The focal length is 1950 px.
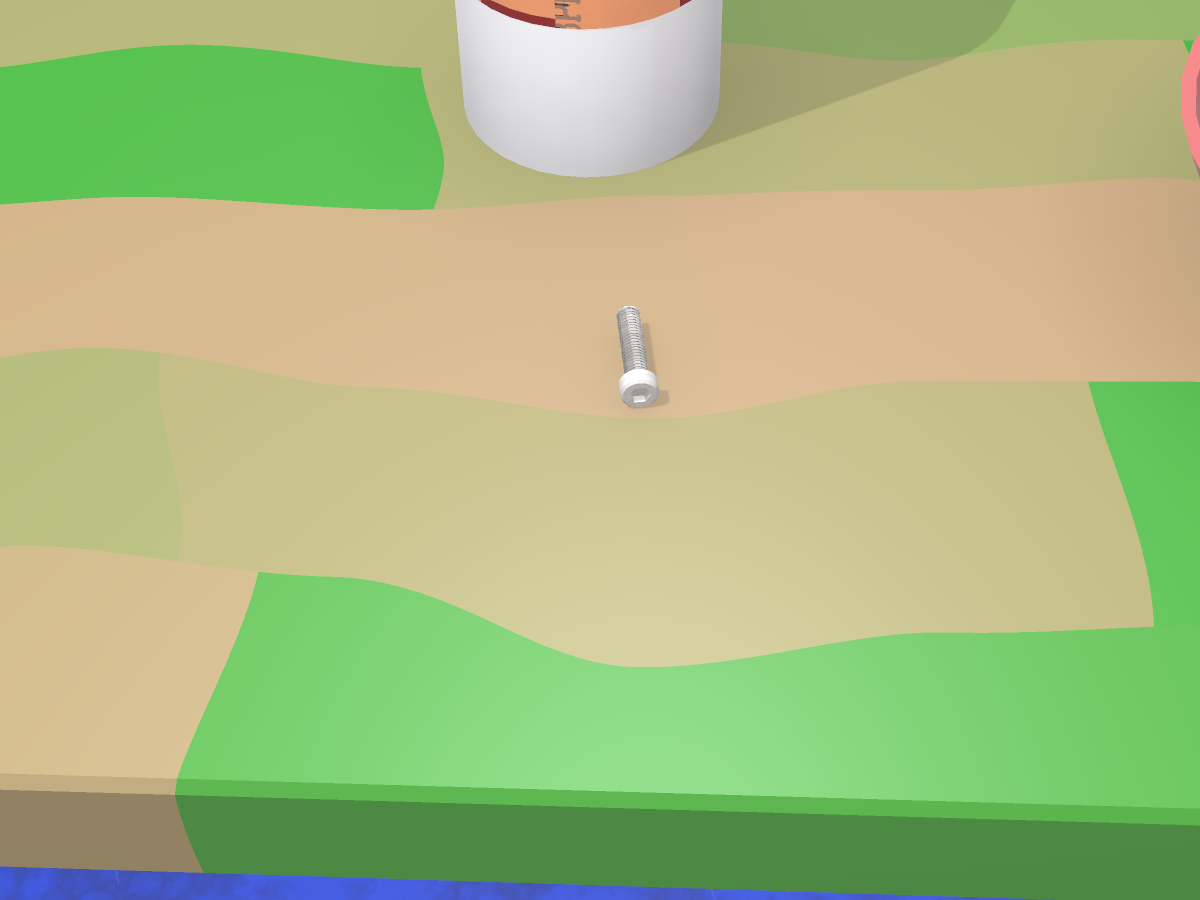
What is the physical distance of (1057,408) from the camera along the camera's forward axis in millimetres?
388

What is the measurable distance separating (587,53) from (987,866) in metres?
0.19

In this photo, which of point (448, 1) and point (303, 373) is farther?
point (448, 1)

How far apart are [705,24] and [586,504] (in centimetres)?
11.8

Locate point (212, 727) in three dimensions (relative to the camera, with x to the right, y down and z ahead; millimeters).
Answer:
(-68, 48, 340)

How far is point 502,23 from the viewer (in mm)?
415

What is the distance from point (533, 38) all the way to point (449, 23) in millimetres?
72

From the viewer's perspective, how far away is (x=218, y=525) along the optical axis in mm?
371

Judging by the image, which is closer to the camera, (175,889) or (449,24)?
(449,24)

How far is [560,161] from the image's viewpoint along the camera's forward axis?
17.16 inches

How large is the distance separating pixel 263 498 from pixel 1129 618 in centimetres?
16.3

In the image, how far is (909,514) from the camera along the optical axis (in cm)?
37.0

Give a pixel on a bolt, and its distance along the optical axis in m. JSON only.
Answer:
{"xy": [635, 363], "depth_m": 0.390}

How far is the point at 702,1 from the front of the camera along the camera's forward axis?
41.9 cm

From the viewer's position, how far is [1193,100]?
1.315ft

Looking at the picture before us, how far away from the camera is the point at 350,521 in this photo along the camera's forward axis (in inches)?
14.63

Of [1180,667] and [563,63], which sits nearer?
[1180,667]

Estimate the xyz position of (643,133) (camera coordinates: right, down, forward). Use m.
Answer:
(0.010, -0.070, 0.432)
